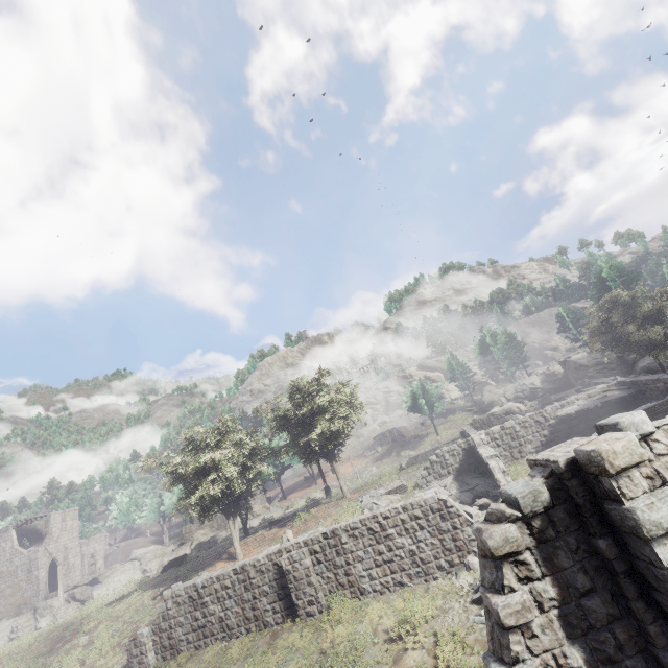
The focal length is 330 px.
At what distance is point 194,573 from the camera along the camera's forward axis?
25.2 meters

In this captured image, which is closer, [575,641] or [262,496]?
[575,641]

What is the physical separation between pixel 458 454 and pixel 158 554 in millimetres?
43596

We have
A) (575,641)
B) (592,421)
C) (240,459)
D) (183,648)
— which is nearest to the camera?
(575,641)

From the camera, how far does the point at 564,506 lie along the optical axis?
21.0 feet

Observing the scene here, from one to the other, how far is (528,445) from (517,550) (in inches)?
731

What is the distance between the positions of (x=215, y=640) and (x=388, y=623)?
9.33 metres

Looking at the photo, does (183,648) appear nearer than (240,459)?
Yes

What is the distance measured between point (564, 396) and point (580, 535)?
42877mm

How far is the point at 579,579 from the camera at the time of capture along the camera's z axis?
6.02 meters

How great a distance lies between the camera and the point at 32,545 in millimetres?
48250

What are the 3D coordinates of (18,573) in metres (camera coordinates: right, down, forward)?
(-41.00, 31.11, 43.38)

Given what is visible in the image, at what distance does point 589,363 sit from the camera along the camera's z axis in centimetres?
4191

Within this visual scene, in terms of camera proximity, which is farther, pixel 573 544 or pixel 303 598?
pixel 303 598

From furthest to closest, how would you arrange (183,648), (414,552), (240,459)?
1. (240,459)
2. (183,648)
3. (414,552)

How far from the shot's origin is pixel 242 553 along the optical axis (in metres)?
25.6

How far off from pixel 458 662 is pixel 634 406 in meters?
18.8

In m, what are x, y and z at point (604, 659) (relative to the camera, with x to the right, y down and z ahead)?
(4.57, 5.48, 5.63)

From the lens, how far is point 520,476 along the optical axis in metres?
19.5

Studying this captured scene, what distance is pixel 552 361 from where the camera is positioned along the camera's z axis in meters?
79.5

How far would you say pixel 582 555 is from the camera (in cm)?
613

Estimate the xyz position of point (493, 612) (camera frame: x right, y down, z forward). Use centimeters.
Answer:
(289, 505, 606)

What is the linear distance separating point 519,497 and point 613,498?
4.72ft
